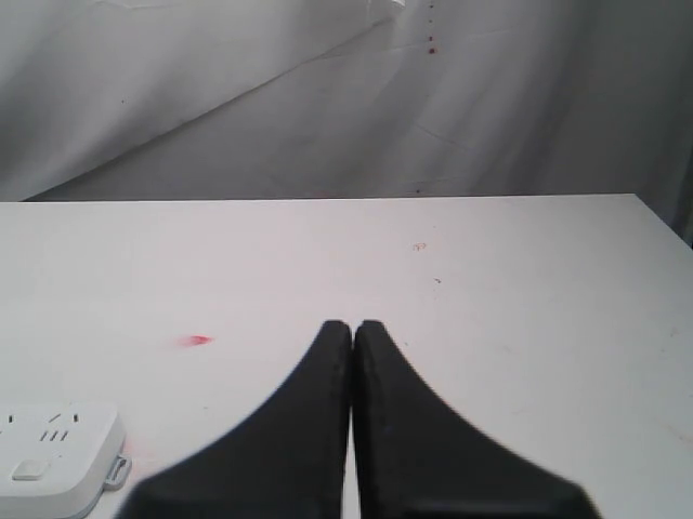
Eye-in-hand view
the power strip at x=61, y=456 from gripper fingertips: 0.27 m
